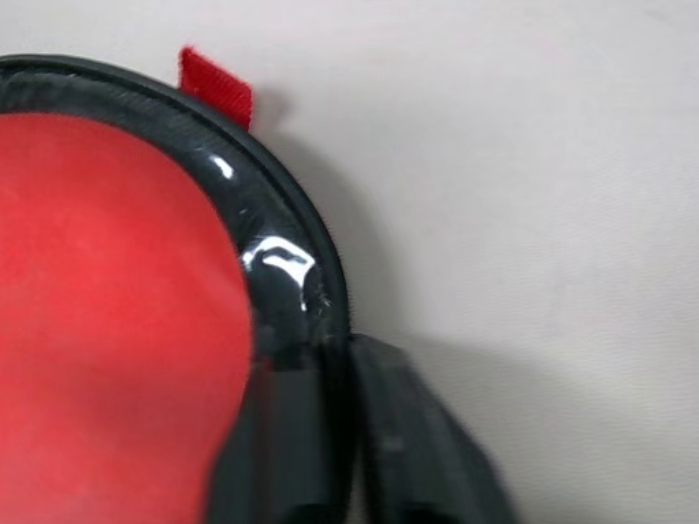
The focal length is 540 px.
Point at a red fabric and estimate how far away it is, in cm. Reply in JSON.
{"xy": [204, 80], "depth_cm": 13.3}
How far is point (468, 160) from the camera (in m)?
0.13
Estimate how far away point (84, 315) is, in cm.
12.0
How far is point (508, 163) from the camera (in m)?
0.13
